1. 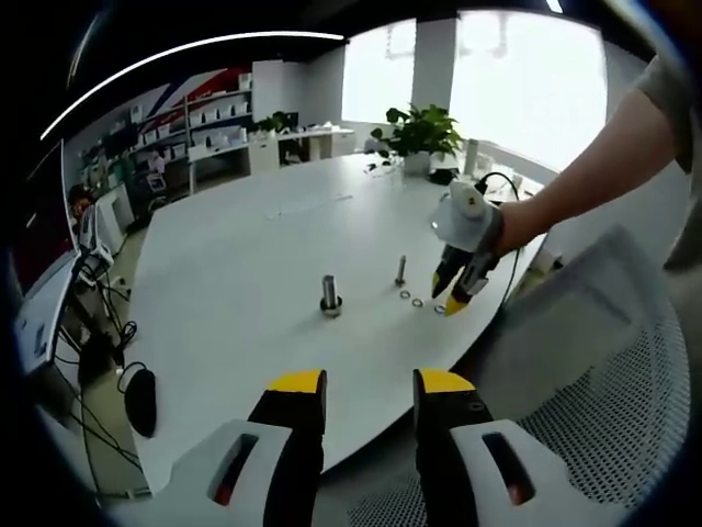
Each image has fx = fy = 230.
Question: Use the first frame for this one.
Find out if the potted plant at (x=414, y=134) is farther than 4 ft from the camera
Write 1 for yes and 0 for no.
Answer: 0

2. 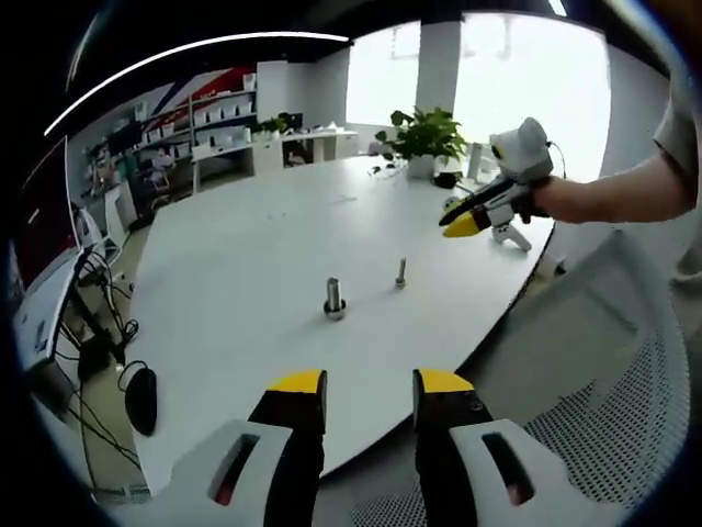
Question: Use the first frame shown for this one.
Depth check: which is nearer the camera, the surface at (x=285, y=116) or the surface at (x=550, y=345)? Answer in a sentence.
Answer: It's the surface at (x=550, y=345).

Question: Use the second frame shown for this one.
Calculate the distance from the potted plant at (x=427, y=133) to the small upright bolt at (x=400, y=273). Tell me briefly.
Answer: 2.6 ft or so.

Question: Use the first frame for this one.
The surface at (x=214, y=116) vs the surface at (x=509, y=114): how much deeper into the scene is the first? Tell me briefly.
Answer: About 4.8 ft.

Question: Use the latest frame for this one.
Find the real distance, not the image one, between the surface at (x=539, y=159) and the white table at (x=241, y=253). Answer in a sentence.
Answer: That's roughly 1.9 ft.

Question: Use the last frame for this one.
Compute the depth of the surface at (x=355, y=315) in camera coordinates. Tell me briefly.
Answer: About 1.2 ft.

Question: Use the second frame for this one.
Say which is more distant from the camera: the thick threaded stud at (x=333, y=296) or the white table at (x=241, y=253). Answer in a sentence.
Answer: The white table lies farther out.

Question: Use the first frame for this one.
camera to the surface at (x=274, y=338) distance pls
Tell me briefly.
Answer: 1.0 ft.

